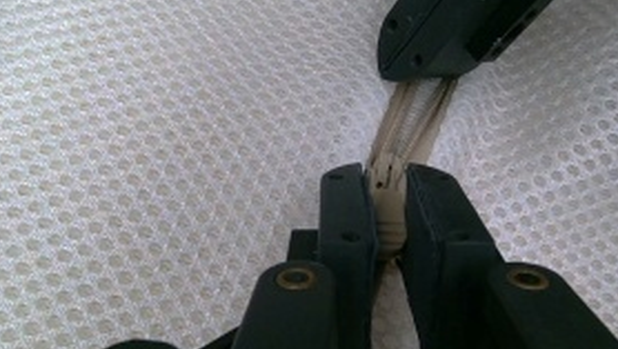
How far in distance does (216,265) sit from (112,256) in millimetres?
24

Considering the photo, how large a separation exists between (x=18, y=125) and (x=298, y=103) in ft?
0.233

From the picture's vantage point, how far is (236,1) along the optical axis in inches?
5.65

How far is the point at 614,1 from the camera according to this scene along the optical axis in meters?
0.139

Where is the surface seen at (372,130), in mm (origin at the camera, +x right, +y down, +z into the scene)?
(17, -11, 125)

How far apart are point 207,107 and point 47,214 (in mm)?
46

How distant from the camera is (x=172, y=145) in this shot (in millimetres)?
127

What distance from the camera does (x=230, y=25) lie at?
0.141 m

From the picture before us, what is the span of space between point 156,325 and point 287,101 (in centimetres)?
6.6

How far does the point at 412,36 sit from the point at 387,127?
24mm

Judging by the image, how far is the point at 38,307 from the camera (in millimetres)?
112

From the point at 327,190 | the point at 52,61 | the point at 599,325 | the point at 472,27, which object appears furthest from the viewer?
the point at 52,61

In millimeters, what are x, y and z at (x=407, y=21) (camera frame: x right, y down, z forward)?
(25, -39, 123)

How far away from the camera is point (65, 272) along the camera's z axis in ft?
0.379

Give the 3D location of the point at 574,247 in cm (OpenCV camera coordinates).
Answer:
(6.7, 1.9, 11.6)

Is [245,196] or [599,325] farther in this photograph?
[245,196]

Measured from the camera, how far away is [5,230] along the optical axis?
11.9 centimetres

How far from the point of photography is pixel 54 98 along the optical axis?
0.132 metres

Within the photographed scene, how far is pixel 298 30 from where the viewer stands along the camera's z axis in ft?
0.464

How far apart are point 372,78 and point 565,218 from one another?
0.064 metres

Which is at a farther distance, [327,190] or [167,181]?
[167,181]

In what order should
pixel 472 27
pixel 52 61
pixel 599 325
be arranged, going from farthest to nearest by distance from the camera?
pixel 52 61 > pixel 472 27 > pixel 599 325

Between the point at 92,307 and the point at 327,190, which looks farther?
the point at 92,307
